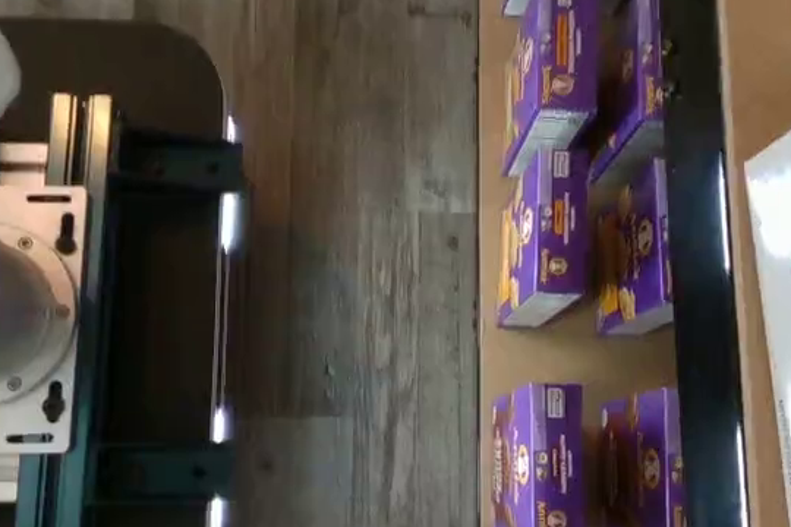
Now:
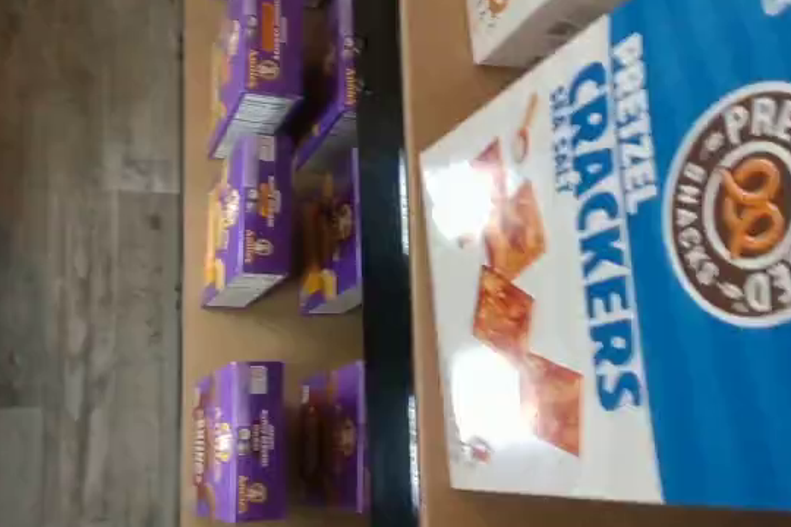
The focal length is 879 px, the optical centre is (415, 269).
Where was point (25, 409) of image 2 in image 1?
[338, 418]
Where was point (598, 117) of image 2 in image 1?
out of view
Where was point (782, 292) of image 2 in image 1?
out of view
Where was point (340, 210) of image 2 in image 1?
[640, 225]
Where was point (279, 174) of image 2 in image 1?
[573, 190]
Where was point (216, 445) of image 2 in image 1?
[514, 467]
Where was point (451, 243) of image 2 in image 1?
[787, 266]
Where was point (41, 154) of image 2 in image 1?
[351, 180]
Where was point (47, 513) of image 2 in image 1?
[358, 519]
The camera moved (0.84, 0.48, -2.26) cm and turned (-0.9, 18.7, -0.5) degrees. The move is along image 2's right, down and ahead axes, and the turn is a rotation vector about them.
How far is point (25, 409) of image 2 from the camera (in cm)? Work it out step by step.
Same point in image 1: (338, 418)
Lens distortion: small
Without the rotation = (338, 418) rotated by (0.9, -18.7, 0.5) degrees = (28, 414)
Disparity in y = 414 - 409 = 5 px, too small to triangulate
Depth by eye ≈ 96.0 cm
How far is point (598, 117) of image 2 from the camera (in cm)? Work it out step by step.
Same point in image 1: out of view, so can't triangulate
Depth by eye ≈ 26.0 cm
